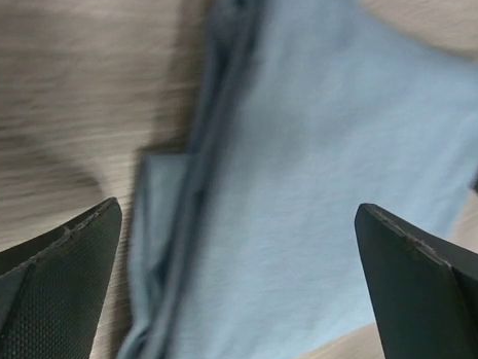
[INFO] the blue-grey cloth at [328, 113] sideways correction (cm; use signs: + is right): 3.9
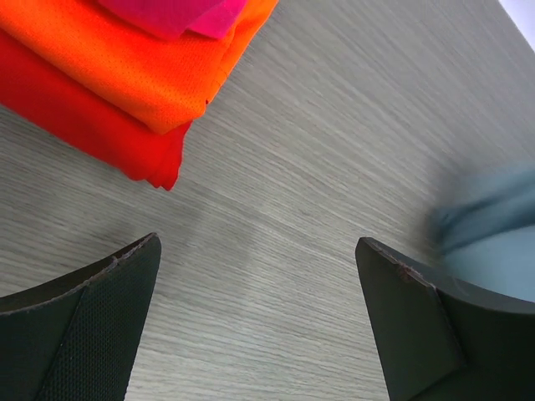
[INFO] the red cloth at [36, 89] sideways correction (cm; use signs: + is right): -7.3
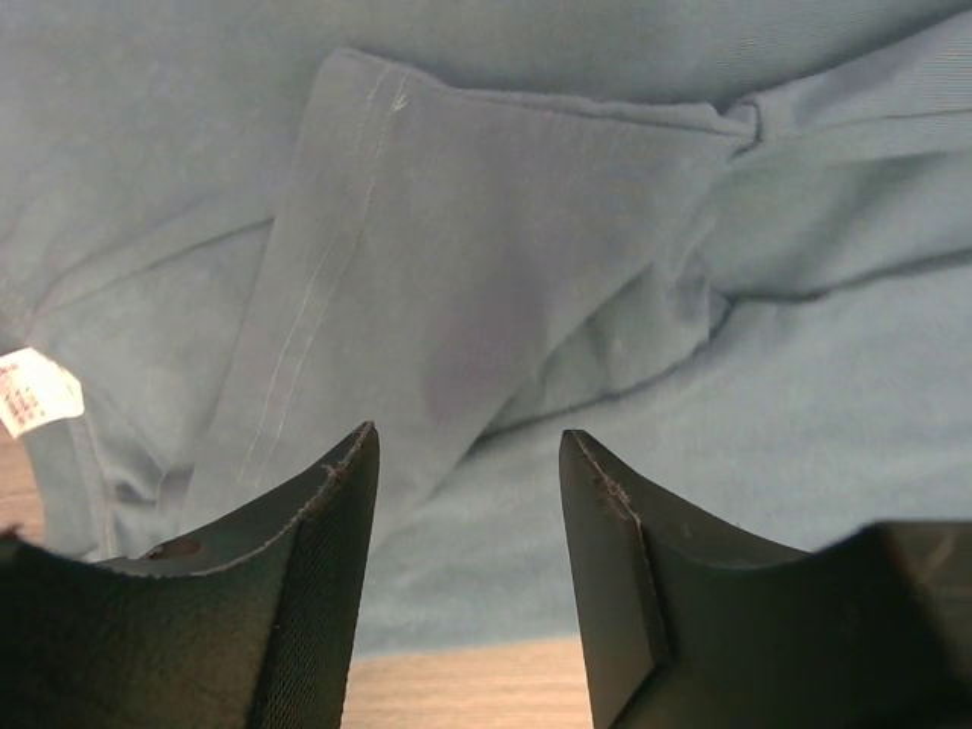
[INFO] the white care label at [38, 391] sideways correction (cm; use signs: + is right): -15.0
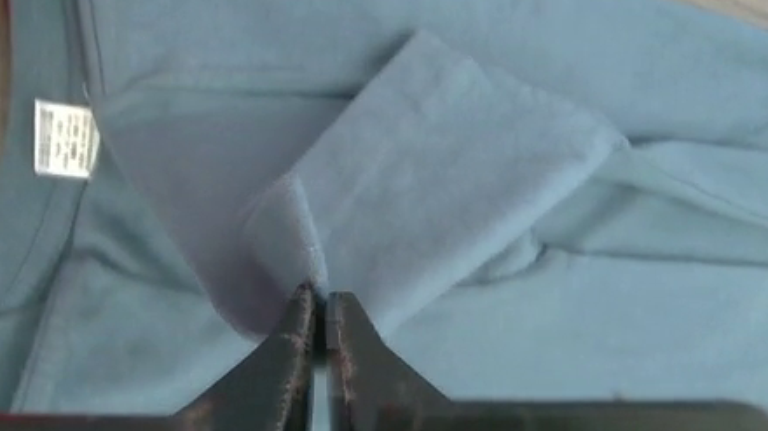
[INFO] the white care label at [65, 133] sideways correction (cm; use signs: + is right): -9.8
